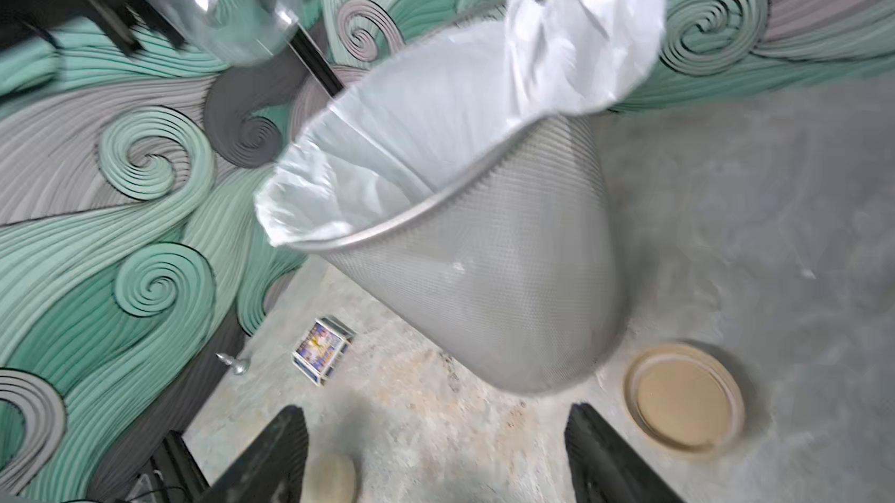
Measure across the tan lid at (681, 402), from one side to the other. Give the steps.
Physical span ≈ 8.2 cm
Edge pixels: (651, 437), (717, 361)
Apparent span = √((717 - 651)² + (437 - 361)²) = 101 px
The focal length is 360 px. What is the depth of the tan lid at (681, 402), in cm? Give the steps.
Distance = focal length × physical span / apparent span = 360 × 8.2 / 101 = 29.2 cm
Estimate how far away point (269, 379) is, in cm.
61.0
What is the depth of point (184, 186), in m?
0.693
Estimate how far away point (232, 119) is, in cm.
75.0
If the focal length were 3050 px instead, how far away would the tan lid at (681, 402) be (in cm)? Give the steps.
Distance = focal length × physical span / apparent span = 3050 × 8.2 / 101 = 247.6 cm
